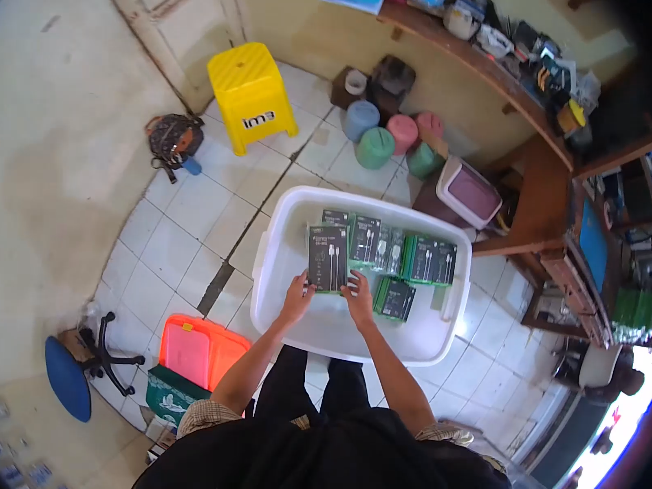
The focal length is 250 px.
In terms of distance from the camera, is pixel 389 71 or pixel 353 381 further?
pixel 389 71

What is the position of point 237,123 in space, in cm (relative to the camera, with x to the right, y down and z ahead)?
(-37.3, -52.3, 93.6)

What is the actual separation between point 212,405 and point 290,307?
278mm

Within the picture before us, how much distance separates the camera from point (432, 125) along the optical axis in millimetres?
1053

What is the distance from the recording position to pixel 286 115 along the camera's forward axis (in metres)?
1.049

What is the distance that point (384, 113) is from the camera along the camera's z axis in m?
1.038

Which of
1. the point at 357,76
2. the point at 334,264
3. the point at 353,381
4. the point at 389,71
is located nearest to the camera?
the point at 334,264

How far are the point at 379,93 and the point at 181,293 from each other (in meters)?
1.366

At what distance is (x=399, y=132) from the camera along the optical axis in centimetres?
108.7

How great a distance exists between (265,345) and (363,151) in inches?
36.35

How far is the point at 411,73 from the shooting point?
90.2 centimetres

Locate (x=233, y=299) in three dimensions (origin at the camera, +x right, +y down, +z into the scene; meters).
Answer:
(-0.431, 0.262, 1.107)

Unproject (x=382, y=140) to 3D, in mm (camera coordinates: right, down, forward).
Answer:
(260, -459, 1032)

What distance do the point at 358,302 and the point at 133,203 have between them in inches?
50.20

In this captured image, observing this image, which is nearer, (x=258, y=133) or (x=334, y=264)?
(x=334, y=264)

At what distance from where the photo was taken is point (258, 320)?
2.445ft

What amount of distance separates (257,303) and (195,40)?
118.4cm

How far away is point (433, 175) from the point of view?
1.105 metres

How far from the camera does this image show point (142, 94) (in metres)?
0.738

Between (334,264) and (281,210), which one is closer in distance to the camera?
(334,264)

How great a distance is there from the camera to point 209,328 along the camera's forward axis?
3.401ft

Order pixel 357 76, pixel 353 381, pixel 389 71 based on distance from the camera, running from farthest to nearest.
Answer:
pixel 357 76 > pixel 389 71 > pixel 353 381

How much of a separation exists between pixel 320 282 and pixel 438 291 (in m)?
0.597
